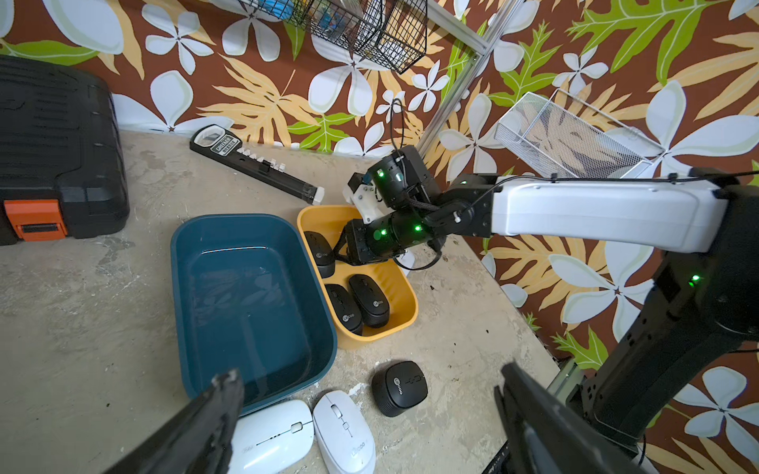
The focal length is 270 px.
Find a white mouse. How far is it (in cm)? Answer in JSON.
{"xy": [344, 433], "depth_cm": 31.4}
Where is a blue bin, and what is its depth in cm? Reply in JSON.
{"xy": [254, 320], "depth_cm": 37.1}
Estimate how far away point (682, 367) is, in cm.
27.8
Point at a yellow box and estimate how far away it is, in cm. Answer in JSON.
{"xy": [325, 219], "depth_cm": 52.0}
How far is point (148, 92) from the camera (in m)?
0.486
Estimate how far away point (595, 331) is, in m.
0.632
